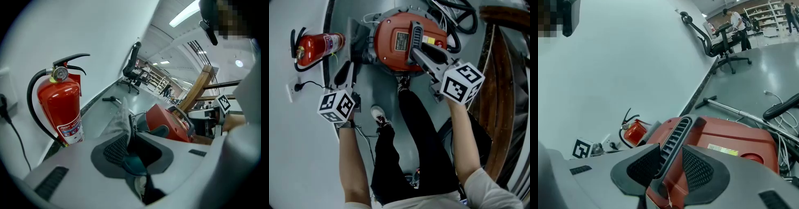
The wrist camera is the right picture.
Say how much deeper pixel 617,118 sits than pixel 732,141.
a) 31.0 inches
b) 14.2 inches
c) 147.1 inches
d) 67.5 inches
b
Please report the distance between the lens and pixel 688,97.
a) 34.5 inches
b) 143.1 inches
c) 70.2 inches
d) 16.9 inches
a
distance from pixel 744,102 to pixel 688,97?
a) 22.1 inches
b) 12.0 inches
a
